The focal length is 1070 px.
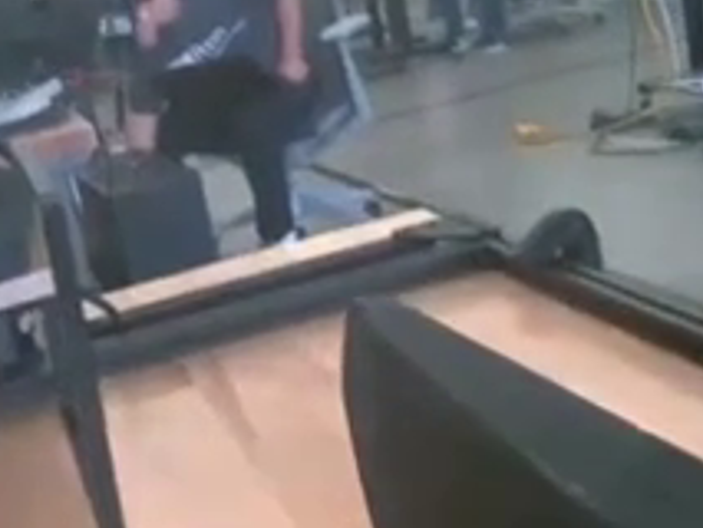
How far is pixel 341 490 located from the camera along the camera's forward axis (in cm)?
56.1

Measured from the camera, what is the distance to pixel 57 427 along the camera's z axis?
0.680 metres

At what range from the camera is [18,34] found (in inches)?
20.94

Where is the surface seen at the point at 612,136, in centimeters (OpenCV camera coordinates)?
(94.1, -49.1, 434.1)

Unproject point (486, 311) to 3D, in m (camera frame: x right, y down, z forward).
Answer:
(0.083, 0.030, 0.754)

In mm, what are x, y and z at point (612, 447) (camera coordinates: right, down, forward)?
(17, 12, 82)

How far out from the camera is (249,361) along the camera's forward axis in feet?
2.426

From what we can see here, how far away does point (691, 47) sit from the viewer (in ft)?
13.717

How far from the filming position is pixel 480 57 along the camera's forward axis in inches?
186.57

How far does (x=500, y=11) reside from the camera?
15.556 ft

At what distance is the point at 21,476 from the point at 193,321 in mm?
198

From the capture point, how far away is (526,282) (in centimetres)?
79.1

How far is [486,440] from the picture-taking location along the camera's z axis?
0.279ft
